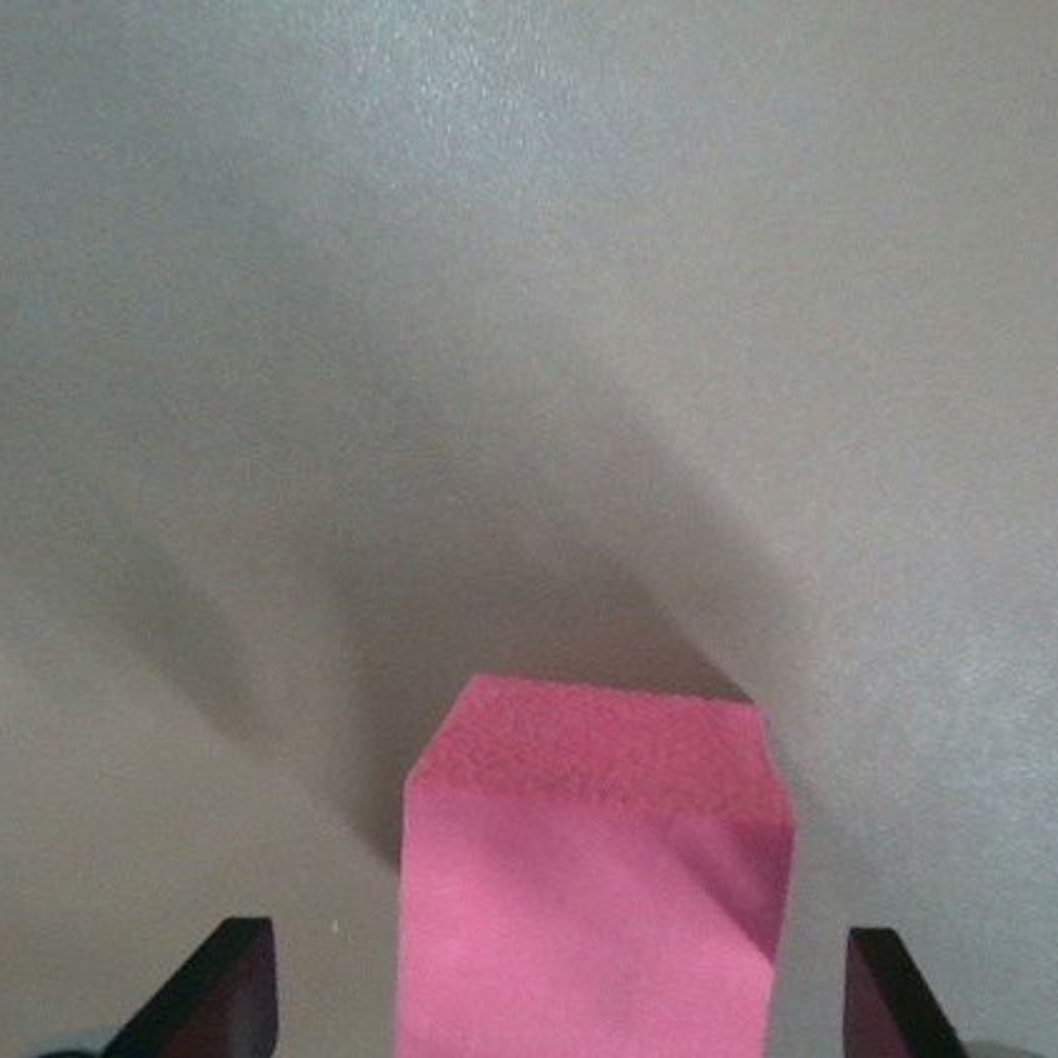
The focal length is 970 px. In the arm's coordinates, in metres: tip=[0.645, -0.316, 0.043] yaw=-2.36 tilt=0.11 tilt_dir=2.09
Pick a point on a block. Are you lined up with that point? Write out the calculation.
Block: at (589, 941)
Going straight down, the gripper lands at: (562, 977)
Offset right in the image ≈ 0.006 m
Offset up in the image ≈ 0.014 m
Image right, in the arm's axes = (cos(yaw), sin(yaw)) = (cos(-2.36), sin(-2.36)) = (-0.710, -0.704)
Image up, in the arm's axes = (-sin(yaw), cos(yaw)) = (0.704, -0.710)
Move = offset right · image right + offset up · image up = 0.006 · (-0.710, -0.704) + 0.014 · (0.704, -0.710) = (0.006, -0.014) m
Goal = tip + move = (0.645, -0.316) + (0.006, -0.014) = (0.651, -0.330) m
Distance to move = √(0.006² + (-0.014)²) = 0.015 m
Lined up (within 0.02 m)? 0.015 < 0.02, so yes
